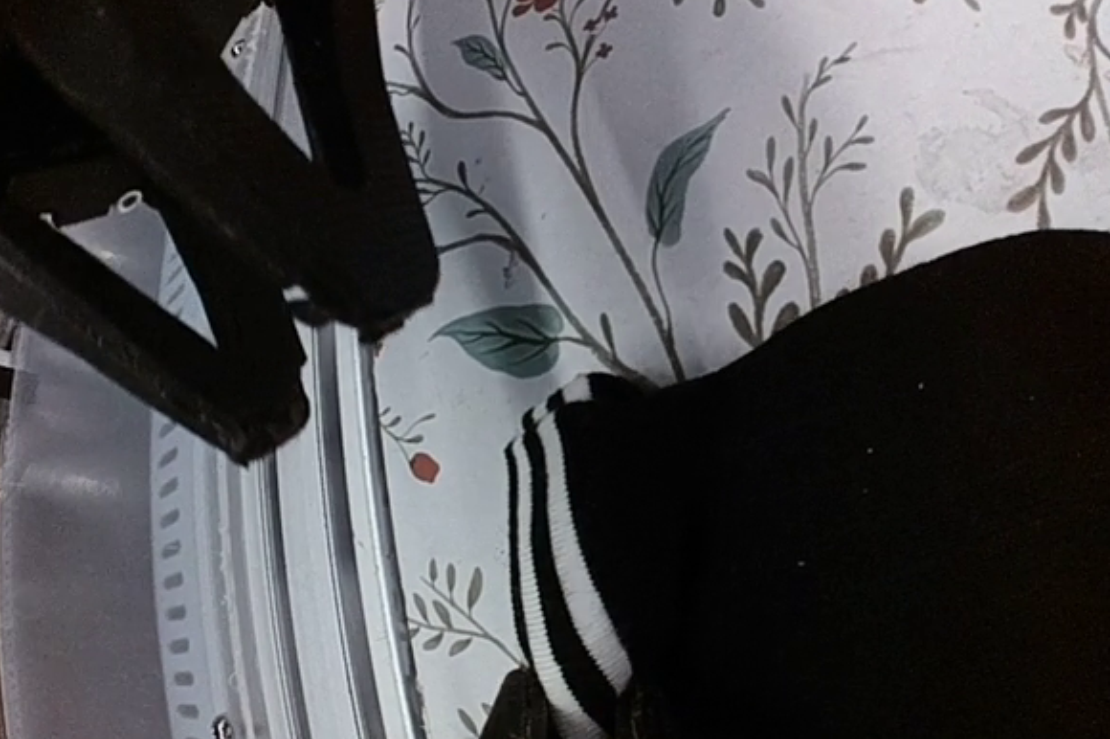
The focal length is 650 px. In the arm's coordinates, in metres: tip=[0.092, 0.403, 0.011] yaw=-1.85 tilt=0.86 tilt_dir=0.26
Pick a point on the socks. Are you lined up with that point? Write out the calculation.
Socks: pixel (898, 559)
Where the gripper would land if it went straight down: (584, 694)
Gap right in the image ≈ 0.048 m
Gap up in the image ≈ 0.019 m
Image right, in the arm's axes = (cos(yaw), sin(yaw)) = (cos(-1.85), sin(-1.85)) = (-0.276, -0.961)
Image up, in the arm's axes = (-sin(yaw), cos(yaw)) = (0.961, -0.276)
Move = gap right × image right + gap up × image up = 0.048 × (-0.276, -0.961) + 0.019 × (0.961, -0.276) = (0.005, -0.051) m
Goal = tip + move = (0.092, 0.403) + (0.005, -0.051) = (0.097, 0.352) m
Length of the move = √(0.005² + (-0.051)²) = 0.051 m
Lined up (within 0.02 m)? 0.051 ≥ 0.02, so no
